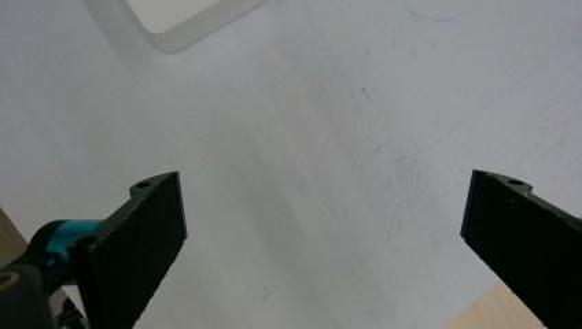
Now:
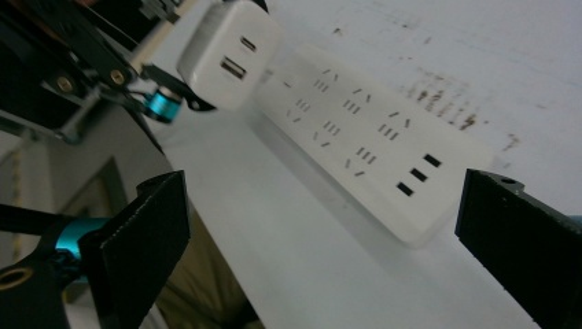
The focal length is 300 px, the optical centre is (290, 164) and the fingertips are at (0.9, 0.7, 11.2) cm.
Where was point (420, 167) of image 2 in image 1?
out of view
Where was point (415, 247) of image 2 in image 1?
[166, 49]
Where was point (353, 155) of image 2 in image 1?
out of view
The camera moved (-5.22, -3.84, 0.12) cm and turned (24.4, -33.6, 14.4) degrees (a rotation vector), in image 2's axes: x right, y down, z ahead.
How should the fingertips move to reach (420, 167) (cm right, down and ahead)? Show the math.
Same point in image 1: out of view, so can't triangulate
Estimated depth ~ 21.4 cm
Right of the camera ~ 9.4 cm
Down from the camera ~ 0.3 cm
From the fingertips = (right, down, depth) - fingertips = (9.4, 0.3, 21.4) - (0.9, 0.7, 11.2) = (8.5, -0.4, 10.2) cm
Would closing now pinch that exact spot? no
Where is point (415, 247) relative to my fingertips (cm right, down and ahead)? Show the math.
Same point in image 1: (166, 49)
Lens distortion: small
Without the rotation = (166, 49) rotated by (-24.4, 33.6, -14.4) degrees = (345, 196)
Shift in x = 345 - 415 = -70 px
Pixels from centre = 345 - 290 = 55 px
Depth = (focal length * move right - pixels from centre * move ahead) / shift = (300 * (-5.22) - 55 * 0.12) / (-70) = (-1566 - 6.6) / (-70) = -1572.6 / (-70) = 22.5 cm
Right of the camera = (x - centre x) * depth / focal length = (415 - 290) * 22.5 / 300 = 9.4 cm
Down from the camera = (y - centre y) * depth / focal length = (247 - 164) * 22.5 / 300 = 6.2 cm
From the fingertips = (right, down, depth) - fingertips = (9.4, 6.2, 22.5) - (0.9, 0.7, 11.2) = (8.5, 5.5, 11.3) cm
Would closing now pinch that exact spot? no
